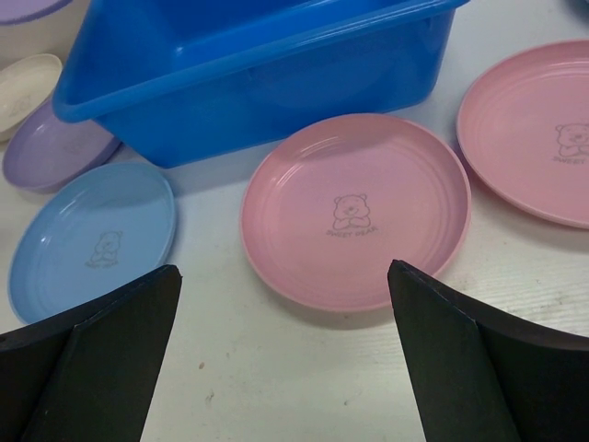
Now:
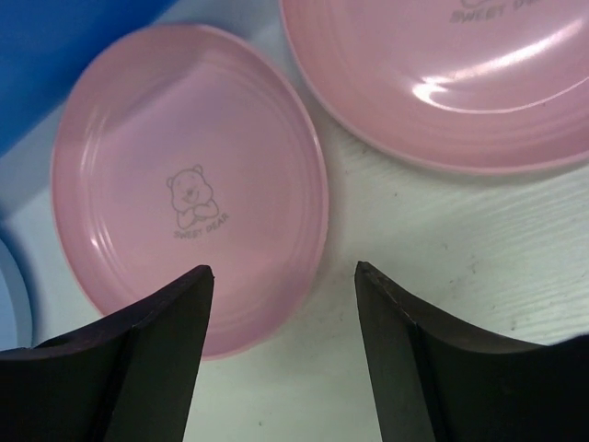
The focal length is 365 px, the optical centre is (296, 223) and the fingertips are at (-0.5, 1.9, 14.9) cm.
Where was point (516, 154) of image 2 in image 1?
out of view
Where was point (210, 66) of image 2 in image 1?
[393, 146]
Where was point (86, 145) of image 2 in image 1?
[288, 164]
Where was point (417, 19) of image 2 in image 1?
[531, 154]
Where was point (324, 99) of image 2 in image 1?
[478, 168]
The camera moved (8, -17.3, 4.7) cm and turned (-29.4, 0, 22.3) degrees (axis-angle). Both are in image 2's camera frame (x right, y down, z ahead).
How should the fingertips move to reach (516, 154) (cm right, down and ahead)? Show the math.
Same point in image 1: out of view, so can't triangulate
Depth: about 16.8 cm
Right of the camera: about 10.3 cm
Down from the camera: about -3.2 cm
From the fingertips = (right, down, depth) - fingertips = (10.3, -3.2, 16.8) - (-0.5, 1.9, 14.9) = (10.8, -5.1, 1.9) cm
Would the fingertips close on that exact spot? no
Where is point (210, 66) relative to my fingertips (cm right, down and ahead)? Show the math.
Same point in image 1: (393, 146)
Lens distortion: small
With the camera's turn undone = (393, 146) rotated by (29.4, 0, -22.3) degrees = (332, -141)
Disparity in y = -141 - 66 = -207 px
Pixels from centre = -141 - 223 = -364 px
Depth = (focal length * move down - pixels from centre * move ahead) / disparity = (365 * (-17.3) - (-364) * 4.7) / (-207) = (-6314.5 - (-1710.8)) / (-207) = -4603.7 / (-207) = 22.2 cm
Right of the camera = (x - centre x) * depth / focal length = (210 - 296) * 22.2 / 365 = -5.2 cm
Down from the camera = (y - centre y) * depth / focal length = (66 - 223) * 22.2 / 365 = -9.5 cm
From the fingertips = (right, down, depth) - fingertips = (-5.2, -9.5, 22.2) - (-0.5, 1.9, 14.9) = (-4.7, -11.4, 7.3) cm
Would the fingertips close on that exact spot? no
